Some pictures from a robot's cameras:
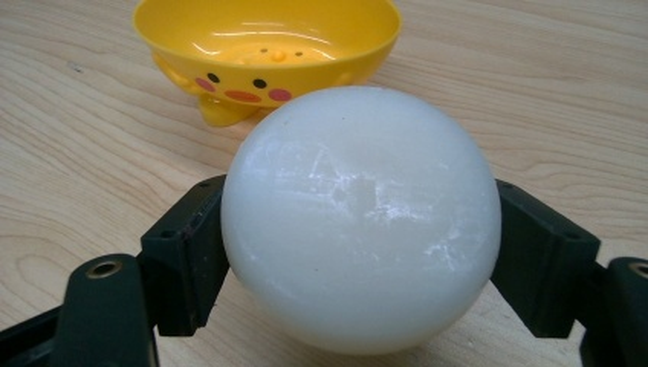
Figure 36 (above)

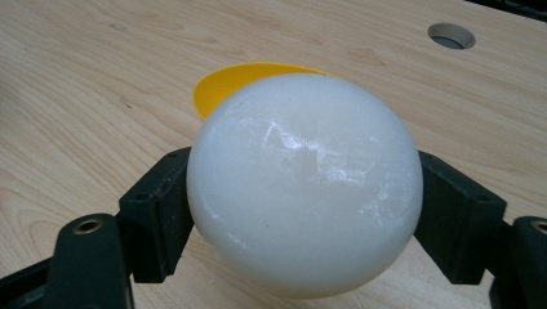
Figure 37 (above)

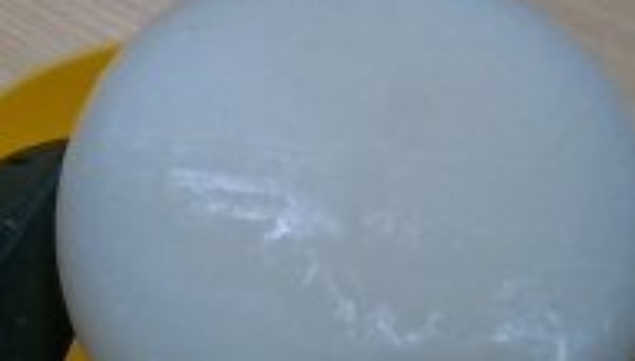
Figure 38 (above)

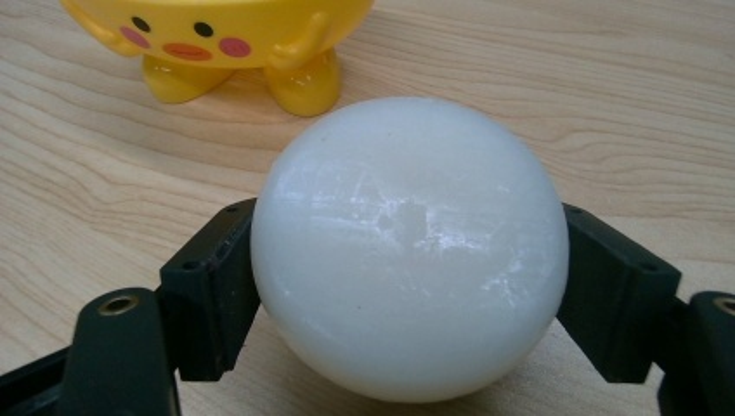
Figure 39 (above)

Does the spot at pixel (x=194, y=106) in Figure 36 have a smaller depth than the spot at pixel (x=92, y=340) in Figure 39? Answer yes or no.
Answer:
no
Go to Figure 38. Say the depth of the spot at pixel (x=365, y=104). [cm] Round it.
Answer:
7 centimeters
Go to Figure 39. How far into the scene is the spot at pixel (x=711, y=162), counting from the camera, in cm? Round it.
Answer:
14 centimeters
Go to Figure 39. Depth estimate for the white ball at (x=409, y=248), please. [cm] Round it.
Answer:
7 centimeters
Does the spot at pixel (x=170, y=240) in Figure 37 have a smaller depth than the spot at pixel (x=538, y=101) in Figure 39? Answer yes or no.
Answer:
yes
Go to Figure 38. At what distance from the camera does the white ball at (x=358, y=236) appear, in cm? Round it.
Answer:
7 centimeters
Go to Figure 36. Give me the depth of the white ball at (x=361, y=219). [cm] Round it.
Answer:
7 centimeters
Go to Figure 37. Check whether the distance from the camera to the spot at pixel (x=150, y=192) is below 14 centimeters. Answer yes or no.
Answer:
yes
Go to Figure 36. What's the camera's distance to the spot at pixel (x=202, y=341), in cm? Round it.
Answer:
13 centimeters
